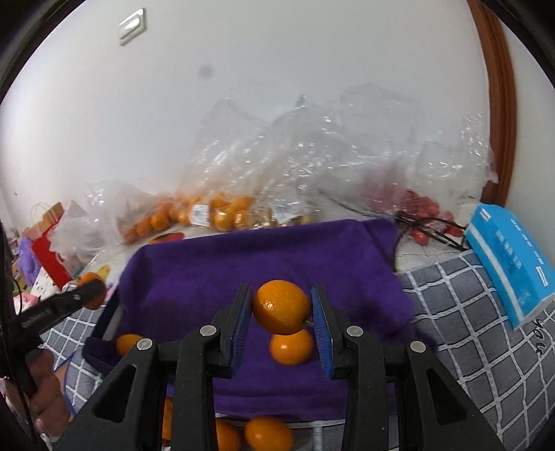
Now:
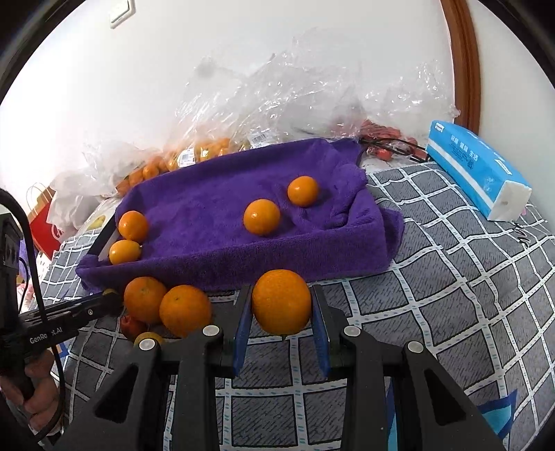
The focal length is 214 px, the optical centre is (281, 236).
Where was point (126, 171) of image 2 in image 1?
[133, 217]
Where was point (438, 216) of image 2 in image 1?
[470, 333]
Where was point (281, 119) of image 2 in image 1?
[311, 190]
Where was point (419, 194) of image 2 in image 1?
[455, 303]
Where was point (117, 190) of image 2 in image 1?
[124, 238]
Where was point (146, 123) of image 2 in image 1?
[156, 162]
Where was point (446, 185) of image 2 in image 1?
[483, 289]
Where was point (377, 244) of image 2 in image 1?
hidden
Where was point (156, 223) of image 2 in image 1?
[166, 307]
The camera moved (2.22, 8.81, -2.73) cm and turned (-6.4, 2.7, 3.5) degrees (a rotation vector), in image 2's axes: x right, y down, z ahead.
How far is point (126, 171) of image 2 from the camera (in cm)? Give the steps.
In image 1: (133, 217)
Lens distortion: too large to triangulate
Depth by eye ≈ 35.7 cm
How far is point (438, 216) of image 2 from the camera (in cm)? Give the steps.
In image 1: (470, 333)
Lens distortion: too large to triangulate
Depth by eye ≈ 17.4 cm
